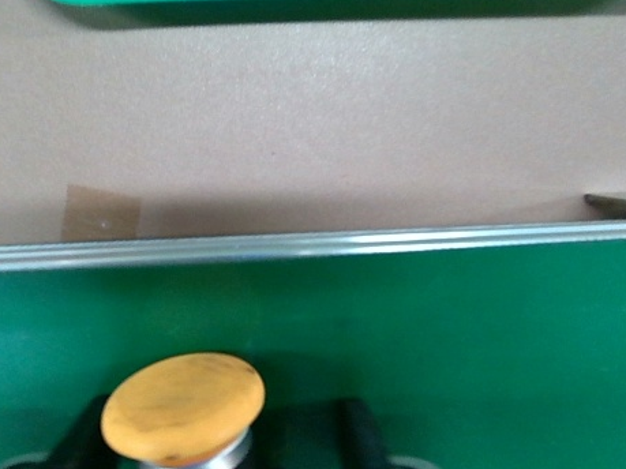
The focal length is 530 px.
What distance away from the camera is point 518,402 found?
150 mm

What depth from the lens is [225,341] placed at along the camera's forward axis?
5.51 inches

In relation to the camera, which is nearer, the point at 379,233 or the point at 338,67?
the point at 379,233

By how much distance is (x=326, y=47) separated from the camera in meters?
0.197

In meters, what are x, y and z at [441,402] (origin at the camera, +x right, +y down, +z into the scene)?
(0.035, 0.046, 0.148)

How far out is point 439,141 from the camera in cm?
20.7

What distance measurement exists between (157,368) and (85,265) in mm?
33

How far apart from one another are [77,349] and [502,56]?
7.03 inches

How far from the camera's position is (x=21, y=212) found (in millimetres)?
197

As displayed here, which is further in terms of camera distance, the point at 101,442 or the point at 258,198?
the point at 258,198

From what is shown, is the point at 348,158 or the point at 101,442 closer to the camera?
the point at 101,442

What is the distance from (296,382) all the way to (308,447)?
0.020 meters

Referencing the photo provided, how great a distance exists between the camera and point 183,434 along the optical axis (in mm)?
111

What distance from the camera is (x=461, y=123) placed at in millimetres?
206

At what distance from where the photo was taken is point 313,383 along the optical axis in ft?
0.472

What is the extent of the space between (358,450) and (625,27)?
18.3 centimetres

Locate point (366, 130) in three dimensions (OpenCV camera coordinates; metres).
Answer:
(0.020, -0.040, 0.204)
